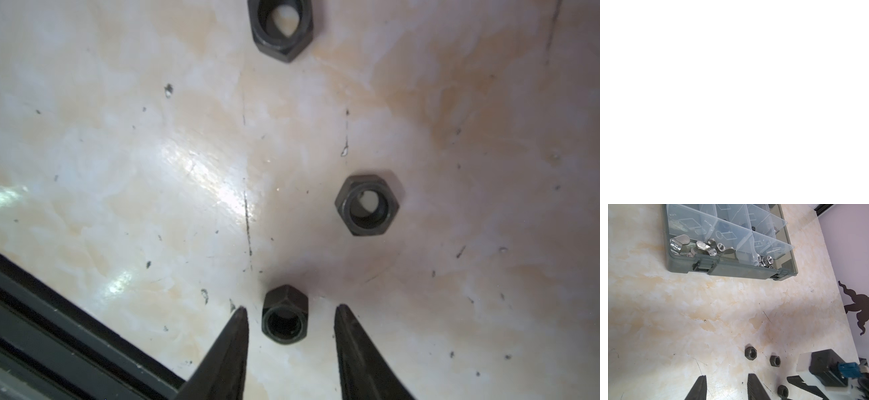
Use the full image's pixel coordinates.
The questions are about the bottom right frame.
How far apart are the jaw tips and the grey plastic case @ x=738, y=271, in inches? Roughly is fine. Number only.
7

